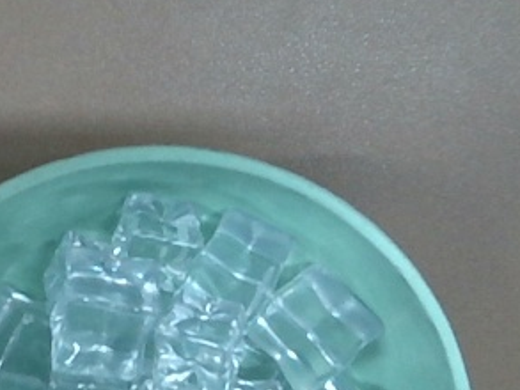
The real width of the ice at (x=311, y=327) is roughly 2.5 centimetres.
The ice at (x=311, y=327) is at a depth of 17.0 centimetres.
